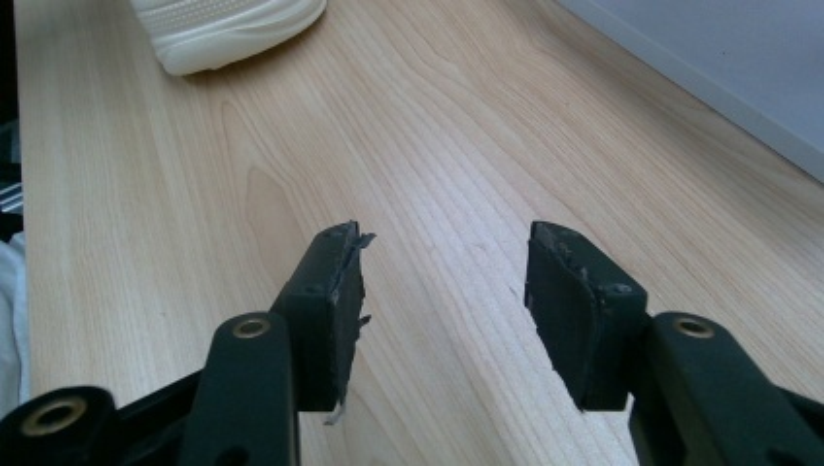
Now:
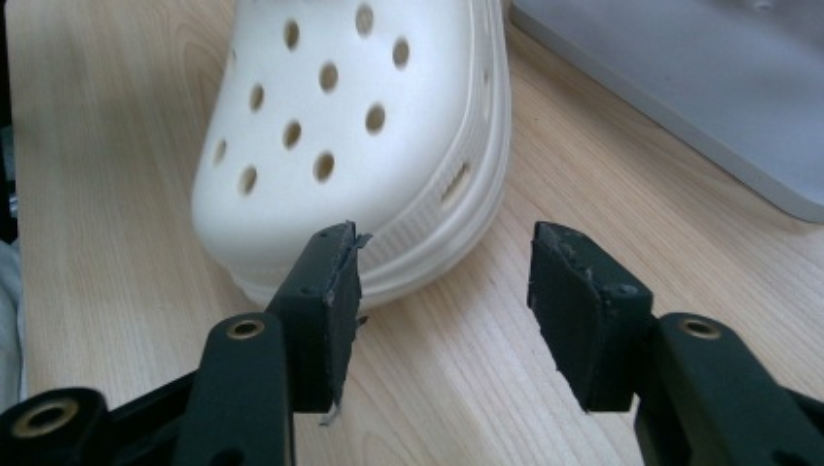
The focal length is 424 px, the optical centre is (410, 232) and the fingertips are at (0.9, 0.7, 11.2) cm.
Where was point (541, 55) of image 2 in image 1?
[574, 28]
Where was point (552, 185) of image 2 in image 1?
[584, 181]
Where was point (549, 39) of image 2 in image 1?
[583, 10]
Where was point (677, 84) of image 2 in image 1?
[735, 60]
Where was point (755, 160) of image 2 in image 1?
out of view
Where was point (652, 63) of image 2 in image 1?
[706, 35]
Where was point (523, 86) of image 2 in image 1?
[553, 65]
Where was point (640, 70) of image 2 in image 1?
[691, 45]
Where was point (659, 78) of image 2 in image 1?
[714, 54]
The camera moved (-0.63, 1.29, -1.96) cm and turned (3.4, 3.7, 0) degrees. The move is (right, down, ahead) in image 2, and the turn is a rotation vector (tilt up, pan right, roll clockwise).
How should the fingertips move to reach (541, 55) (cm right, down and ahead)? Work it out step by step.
Match in image 1: (574, 28)
Lens distortion: small
Corrected for the turn = (574, 28) rotated by (-3.4, -3.7, 0) degrees = (539, 62)
Disparity in y = 62 − 55 = 7 px, too small to triangulate
Depth ≈ 28.3 cm
Right of the camera = (x − centre x) × depth ÷ focal length = (541 − 410) × 28.3 ÷ 424 = 8.7 cm
Down from the camera = (y − centre y) × depth ÷ focal length = (55 − 232) × 28.3 ÷ 424 = -11.8 cm
From the fingertips = (right, down, depth) − fingertips = (8.7, -11.8, 28.3) − (0.9, 0.7, 11.2) = (7.8, -12.5, 17.1) cm
Between the fingers? no
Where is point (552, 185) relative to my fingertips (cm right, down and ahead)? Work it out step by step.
Match in image 1: (584, 181)
Lens distortion: small
Corrected for the turn = (584, 181) rotated by (-3.4, -3.7, 0) degrees = (552, 207)
Disparity in y = 207 − 185 = 22 px
Pixels from centre = 207 − 232 = -25 px
Depth = (focal length × move down − pixels from centre × move ahead) ÷ disparity = (424 × 1.29 − (-25) × (-1.96)) ÷ 22 = (546.96 − 49) ÷ 22 = 497.96 ÷ 22 = 22.6 cm
Right of the camera = (x − centre x) × depth ÷ focal length = (552 − 410) × 22.6 ÷ 424 = 7.6 cm
Down from the camera = (y − centre y) × depth ÷ focal length = (185 − 232) × 22.6 ÷ 424 = -2.5 cm
From the fingertips = (right, down, depth) − fingertips = (7.6, -2.5, 22.6) − (0.9, 0.7, 11.2) = (6.7, -3.2, 11.4) cm
Between the fingers? no
